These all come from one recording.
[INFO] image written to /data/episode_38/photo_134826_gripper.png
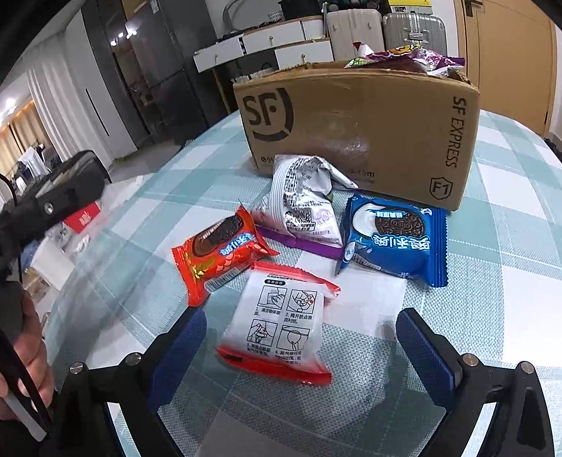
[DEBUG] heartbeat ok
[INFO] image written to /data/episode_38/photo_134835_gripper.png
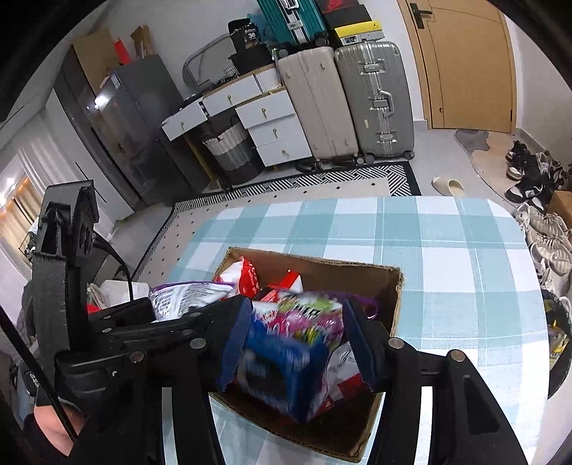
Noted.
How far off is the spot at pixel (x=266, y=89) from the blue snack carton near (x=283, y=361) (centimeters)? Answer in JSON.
{"estimate_cm": 152}

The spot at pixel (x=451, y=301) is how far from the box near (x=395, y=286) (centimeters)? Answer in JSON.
{"estimate_cm": 14}

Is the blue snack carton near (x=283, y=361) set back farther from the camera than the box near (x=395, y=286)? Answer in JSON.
{"estimate": false}

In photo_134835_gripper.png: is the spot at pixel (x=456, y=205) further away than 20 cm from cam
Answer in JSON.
{"estimate": true}

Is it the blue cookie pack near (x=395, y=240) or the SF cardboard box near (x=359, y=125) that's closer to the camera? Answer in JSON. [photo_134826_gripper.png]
{"estimate": "blue cookie pack"}

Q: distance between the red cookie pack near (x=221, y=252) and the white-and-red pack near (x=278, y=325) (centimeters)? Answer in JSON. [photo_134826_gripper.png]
{"estimate_cm": 7}

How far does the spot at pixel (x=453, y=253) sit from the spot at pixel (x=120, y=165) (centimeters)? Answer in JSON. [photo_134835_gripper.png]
{"estimate_cm": 302}

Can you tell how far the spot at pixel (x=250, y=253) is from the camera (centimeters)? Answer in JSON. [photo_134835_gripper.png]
{"estimate_cm": 25}

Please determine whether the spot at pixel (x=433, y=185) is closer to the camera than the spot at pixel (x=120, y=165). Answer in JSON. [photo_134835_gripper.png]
{"estimate": true}

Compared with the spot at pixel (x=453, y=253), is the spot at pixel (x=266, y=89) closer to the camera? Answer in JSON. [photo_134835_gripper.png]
{"estimate": false}

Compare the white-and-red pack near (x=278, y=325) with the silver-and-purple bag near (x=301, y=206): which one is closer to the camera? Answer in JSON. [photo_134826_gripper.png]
{"estimate": "white-and-red pack"}

